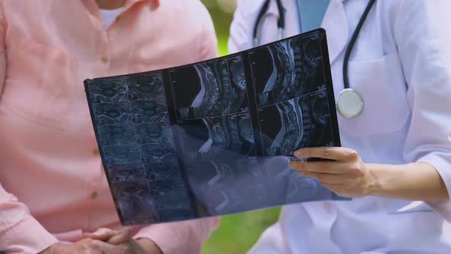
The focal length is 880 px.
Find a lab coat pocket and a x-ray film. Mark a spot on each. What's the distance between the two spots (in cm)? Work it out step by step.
Lab coat pocket: at (377, 96), depth ≈ 146.4 cm
X-ray film: at (215, 132), depth ≈ 138.3 cm
Offset across the image ≈ 27.6 cm
Depth offset = 146.4 − 138.3 = 8.1 cm
Straight-line distance = √(offset across the image² + depth offset²) = √(27.6² + 8.1²) = 28.8 cm
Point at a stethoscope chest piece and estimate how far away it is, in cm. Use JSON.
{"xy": [349, 103], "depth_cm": 145.6}
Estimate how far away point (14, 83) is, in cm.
151.5
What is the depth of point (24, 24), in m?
1.499
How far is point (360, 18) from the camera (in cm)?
147.9
